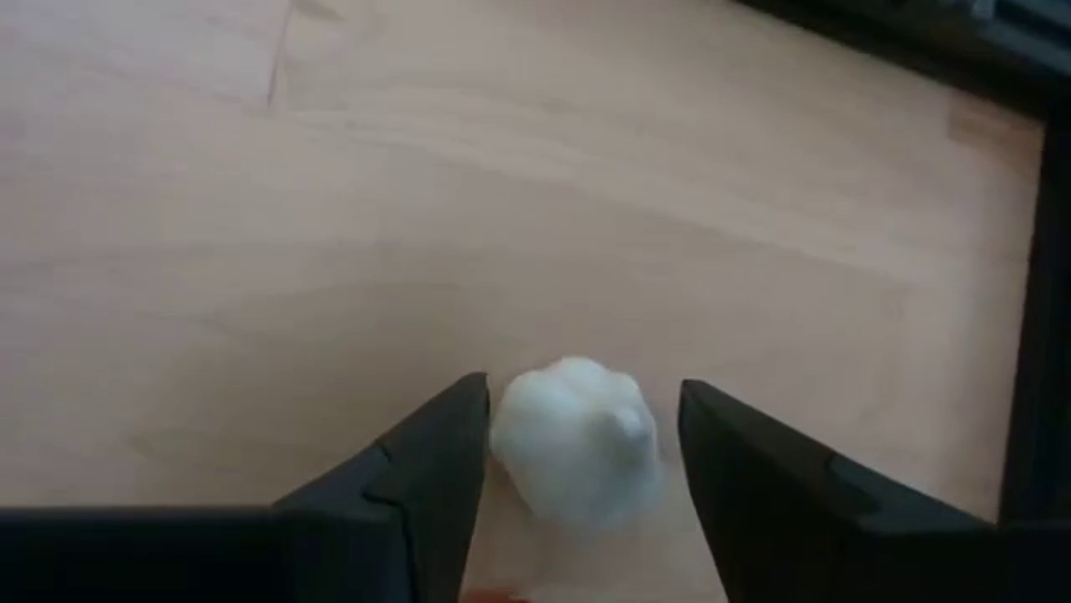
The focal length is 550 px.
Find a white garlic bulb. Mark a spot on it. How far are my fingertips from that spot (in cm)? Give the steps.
Where the fingertips would meet: pixel (591, 399), depth ≈ 10.9 cm
White garlic bulb: pixel (576, 439), depth ≈ 12.0 cm
Ahead = object depth - fingertip depth = 12.0 - 10.9 = 1.1 cm
Right of the fingertips ≈ -0.2 cm
Down from the fingertips ≈ 1.1 cm
Straight-line distance = sqrt(ahead^2 + right^2 + down^2) = sqrt(1.1^2 + (-0.2)^2 + 1.1^2) = 1.6 cm
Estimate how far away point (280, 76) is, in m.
0.118
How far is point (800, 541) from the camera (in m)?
0.067
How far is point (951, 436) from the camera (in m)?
0.160
